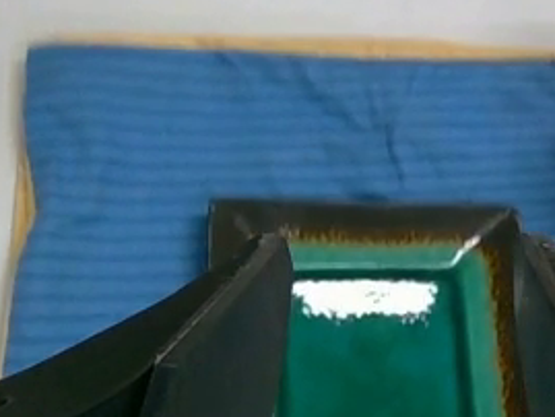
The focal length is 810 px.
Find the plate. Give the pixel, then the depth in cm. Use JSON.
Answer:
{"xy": [362, 219], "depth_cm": 51.8}

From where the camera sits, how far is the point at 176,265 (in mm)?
510

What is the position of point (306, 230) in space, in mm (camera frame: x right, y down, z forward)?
(19, 13, 511)

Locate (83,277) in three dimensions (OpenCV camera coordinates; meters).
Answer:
(-0.109, 0.039, 0.497)

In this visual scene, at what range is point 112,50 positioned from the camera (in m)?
0.53

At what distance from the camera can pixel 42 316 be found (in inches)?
19.14

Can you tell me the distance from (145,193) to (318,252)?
11.2 cm

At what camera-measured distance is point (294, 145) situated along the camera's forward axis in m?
0.54

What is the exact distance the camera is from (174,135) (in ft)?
1.74

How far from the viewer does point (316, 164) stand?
1.762 feet

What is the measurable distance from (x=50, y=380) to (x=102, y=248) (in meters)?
0.42

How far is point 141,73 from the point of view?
0.54 m

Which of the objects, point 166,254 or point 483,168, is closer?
point 166,254

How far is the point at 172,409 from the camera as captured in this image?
0.09 m

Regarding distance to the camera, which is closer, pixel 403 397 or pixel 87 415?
pixel 87 415

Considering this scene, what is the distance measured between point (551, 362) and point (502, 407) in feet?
1.38

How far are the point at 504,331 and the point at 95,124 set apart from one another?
28.7 centimetres

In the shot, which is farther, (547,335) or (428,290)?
(428,290)
